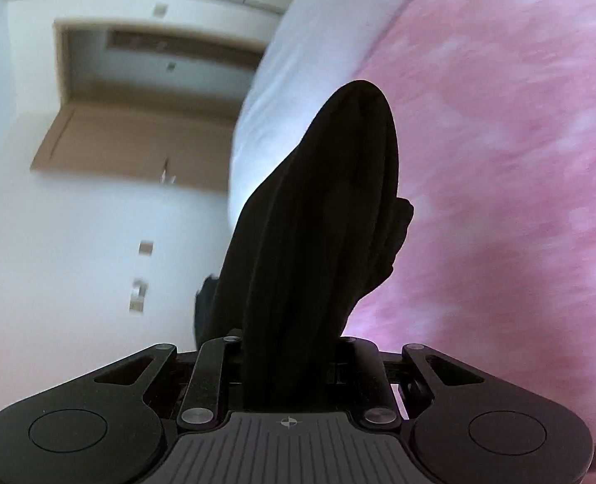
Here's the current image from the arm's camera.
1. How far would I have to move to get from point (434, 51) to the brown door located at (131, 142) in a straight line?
That's roughly 2.30 meters.
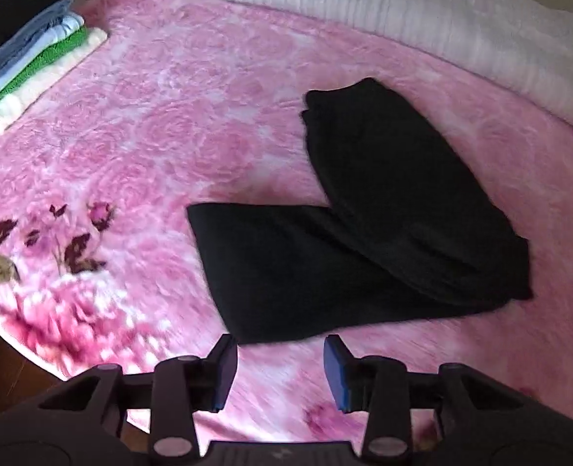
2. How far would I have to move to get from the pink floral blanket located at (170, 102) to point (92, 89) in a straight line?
That's roughly 0.18 meters.
